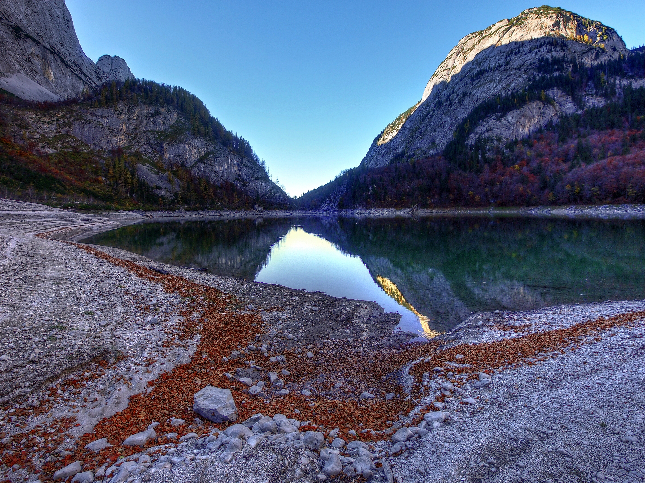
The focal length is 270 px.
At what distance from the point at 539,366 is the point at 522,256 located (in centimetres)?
2448

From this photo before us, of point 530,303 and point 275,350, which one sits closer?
point 275,350

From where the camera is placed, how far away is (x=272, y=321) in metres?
11.8

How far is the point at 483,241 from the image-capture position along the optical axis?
120 feet

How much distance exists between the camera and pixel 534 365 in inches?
267

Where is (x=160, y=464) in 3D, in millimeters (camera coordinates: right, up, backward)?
(-2146, -2949, -3555)

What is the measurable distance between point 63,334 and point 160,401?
14.6ft

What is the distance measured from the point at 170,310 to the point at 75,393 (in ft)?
18.9

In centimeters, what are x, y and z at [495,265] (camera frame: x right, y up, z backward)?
(1526, -209, -2361)

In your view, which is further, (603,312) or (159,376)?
(603,312)

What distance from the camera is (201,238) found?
1756 inches

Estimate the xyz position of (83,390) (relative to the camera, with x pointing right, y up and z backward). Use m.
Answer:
(-4.97, -3.09, -5.57)

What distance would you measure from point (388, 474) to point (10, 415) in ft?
20.6

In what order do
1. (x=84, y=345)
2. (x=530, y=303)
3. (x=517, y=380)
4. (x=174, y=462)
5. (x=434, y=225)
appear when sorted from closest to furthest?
(x=174, y=462) → (x=517, y=380) → (x=84, y=345) → (x=530, y=303) → (x=434, y=225)

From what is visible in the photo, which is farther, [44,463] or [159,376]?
[159,376]

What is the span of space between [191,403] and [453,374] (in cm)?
604

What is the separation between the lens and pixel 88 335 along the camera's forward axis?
772cm

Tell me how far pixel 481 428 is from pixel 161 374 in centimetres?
696

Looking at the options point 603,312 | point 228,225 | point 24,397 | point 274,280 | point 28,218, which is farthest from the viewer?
point 228,225

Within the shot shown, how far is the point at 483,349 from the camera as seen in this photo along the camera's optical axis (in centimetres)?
820

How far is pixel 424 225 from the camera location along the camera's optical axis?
208 feet

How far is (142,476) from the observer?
3.36 m

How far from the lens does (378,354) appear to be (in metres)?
9.56
